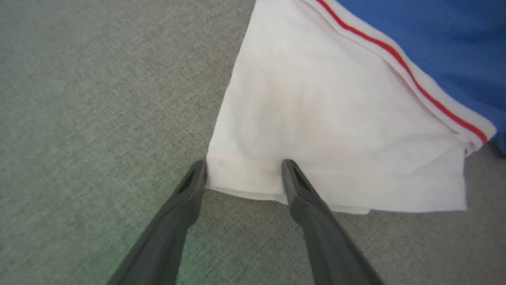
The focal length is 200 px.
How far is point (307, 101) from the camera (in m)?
0.111
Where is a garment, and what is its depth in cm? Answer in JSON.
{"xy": [325, 108], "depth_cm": 11.1}
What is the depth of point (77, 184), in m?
0.094
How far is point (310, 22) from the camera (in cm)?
12.4
